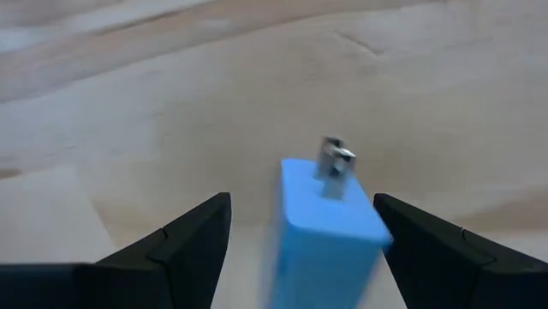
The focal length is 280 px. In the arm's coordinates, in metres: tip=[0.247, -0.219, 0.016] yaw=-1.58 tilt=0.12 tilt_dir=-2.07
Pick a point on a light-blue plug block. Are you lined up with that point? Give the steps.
Light-blue plug block: at (334, 235)
Spot straight below the gripper: (301, 204)
Error right in the image: about 0.003 m
Error up in the image: about 0.008 m (as if seen from straight overhead; perspective puts the point's pixel below the landing spot)
Image right, in the arm's axes = (cos(yaw), sin(yaw)) = (cos(-1.58), sin(-1.58)) = (-0.009, -1.000)
Image up, in the arm's axes = (-sin(yaw), cos(yaw)) = (1.000, -0.009)
Move = error right * image right + error up * image up = 0.003 * (-0.009, -1.000) + 0.008 * (1.000, -0.009) = (0.008, -0.003) m
Goal = tip + move = (0.247, -0.219) + (0.008, -0.003) = (0.255, -0.222) m
Distance to move = sqrt(0.008^2 + (-0.003)^2) = 0.009 m
Lined up (within 0.02 m)? 0.009 < 0.02, so yes
